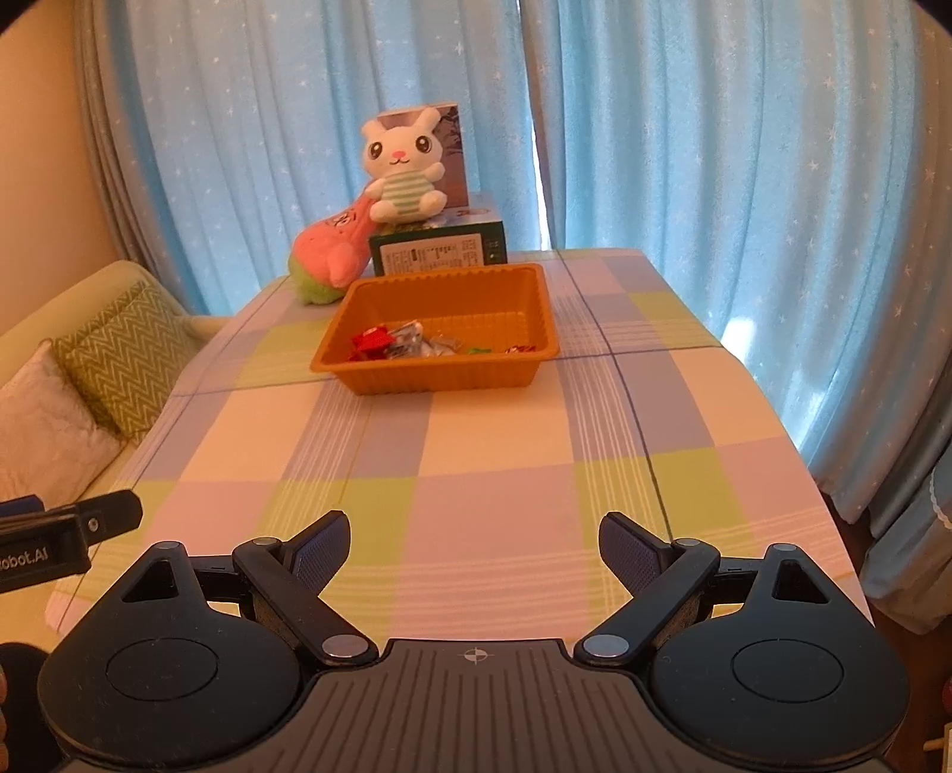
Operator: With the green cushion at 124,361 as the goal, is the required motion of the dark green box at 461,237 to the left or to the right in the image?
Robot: left
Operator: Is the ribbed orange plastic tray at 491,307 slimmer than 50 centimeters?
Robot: yes
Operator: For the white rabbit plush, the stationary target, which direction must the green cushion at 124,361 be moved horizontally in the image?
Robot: right
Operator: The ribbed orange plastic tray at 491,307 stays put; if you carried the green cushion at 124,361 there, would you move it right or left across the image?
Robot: right
